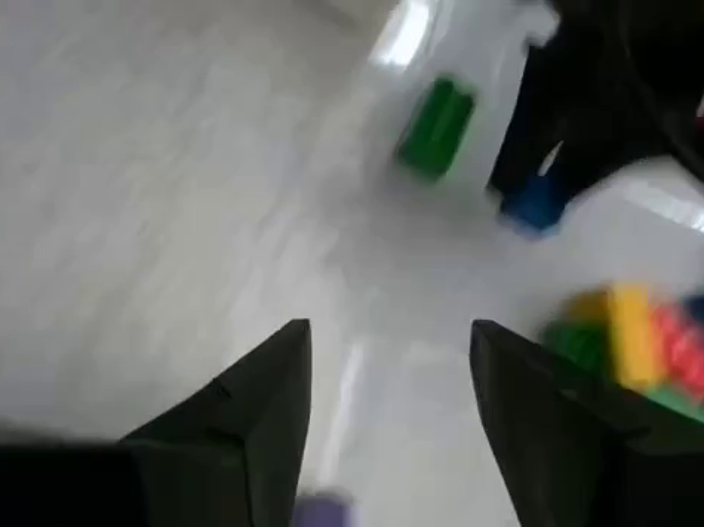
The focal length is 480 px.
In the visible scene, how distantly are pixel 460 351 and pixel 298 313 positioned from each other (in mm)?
98

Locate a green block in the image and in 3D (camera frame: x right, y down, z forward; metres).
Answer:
(436, 125), at (0.051, -0.084, 0.294)

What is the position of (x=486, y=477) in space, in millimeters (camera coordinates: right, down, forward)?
(73, 117, 263)

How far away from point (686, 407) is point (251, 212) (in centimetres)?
30.2

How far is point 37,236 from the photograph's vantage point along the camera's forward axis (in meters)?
0.210

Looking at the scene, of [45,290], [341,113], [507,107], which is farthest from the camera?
[507,107]

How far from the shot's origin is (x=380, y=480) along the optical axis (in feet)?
0.787

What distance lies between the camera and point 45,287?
205mm

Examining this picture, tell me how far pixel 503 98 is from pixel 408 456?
258 millimetres

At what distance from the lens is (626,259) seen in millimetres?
358

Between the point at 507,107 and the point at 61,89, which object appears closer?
the point at 61,89

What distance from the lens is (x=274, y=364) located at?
3.19 inches

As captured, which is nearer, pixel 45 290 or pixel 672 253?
pixel 45 290

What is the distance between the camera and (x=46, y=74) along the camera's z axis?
0.756 feet

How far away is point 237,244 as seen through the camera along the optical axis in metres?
0.245

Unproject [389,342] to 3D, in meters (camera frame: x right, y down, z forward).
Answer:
(0.020, 0.043, 0.264)

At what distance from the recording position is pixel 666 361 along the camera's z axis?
31.6cm

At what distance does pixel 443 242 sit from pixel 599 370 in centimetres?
12.1
